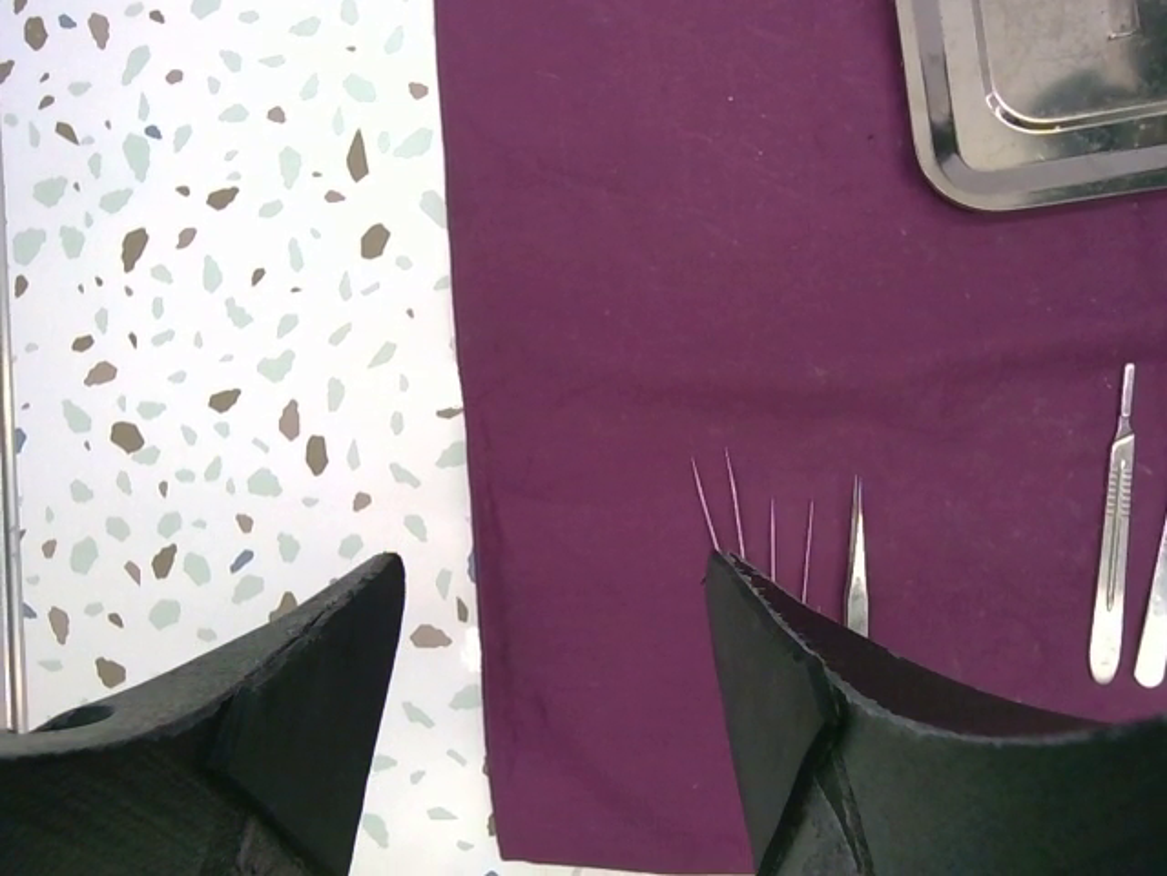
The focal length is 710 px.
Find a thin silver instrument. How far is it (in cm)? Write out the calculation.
Position in the image: (1116, 524)
Edge pixels: (1101, 683), (1133, 365)
Size in the image = sqrt((1133 - 1101)^2 + (683 - 365)^2) = 320 px
Physical size ≈ 13.6 cm
Distance = focal length * physical size / size in the image = 710 * 13.6 / 320 = 30.2 cm
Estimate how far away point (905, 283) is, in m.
0.32
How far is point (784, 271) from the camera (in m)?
0.32
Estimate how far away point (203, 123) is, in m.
0.38
